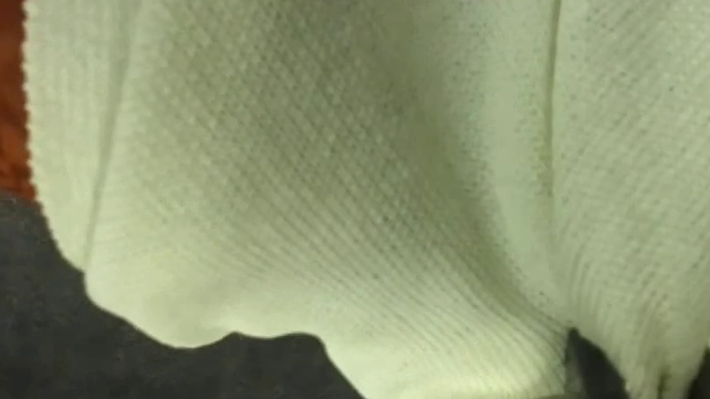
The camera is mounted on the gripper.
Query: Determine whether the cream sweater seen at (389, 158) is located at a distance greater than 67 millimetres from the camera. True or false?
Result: True
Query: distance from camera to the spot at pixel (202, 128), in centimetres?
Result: 15.1 centimetres
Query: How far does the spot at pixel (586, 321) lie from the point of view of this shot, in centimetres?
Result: 15.2 centimetres
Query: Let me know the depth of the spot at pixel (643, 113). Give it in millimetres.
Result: 149 millimetres
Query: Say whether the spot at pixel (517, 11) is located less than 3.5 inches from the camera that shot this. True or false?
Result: False
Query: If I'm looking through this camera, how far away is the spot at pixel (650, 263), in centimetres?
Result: 14.4 centimetres
